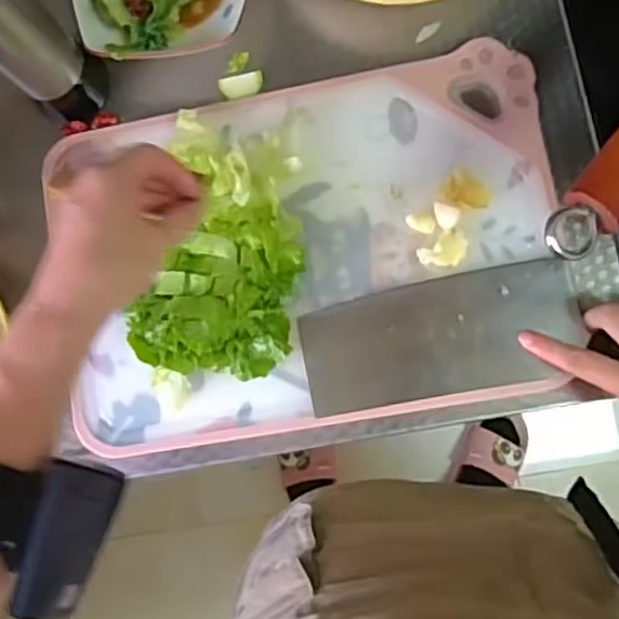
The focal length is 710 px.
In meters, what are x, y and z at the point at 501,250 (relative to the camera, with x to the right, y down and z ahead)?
(0.134, -0.042, 0.507)

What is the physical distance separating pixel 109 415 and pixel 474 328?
272 mm

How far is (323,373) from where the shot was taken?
1.672 ft

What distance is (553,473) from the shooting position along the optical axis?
1397 mm

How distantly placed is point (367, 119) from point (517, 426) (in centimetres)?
84.4

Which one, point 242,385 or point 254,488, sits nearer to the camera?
point 242,385

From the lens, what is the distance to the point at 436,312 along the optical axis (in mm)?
506

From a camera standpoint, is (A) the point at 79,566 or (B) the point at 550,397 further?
(B) the point at 550,397

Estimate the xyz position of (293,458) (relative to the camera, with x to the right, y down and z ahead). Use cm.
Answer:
(-2.9, 25.6, 123.4)

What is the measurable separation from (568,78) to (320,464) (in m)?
0.851

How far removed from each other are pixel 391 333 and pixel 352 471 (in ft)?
2.580

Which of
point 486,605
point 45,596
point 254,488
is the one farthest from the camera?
point 254,488

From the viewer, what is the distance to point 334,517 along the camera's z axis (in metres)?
0.637

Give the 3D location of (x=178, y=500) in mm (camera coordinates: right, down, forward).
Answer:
(-259, 372, 1380)

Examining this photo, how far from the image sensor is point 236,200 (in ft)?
1.616

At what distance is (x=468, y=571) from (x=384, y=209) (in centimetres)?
27.2

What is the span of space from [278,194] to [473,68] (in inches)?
6.62

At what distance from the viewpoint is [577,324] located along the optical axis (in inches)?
19.51

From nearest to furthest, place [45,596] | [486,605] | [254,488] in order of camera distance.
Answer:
[45,596], [486,605], [254,488]

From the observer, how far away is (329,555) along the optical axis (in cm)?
56.9

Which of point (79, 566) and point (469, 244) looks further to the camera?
point (469, 244)

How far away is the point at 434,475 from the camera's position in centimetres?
128.1

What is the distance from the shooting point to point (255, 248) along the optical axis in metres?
0.498
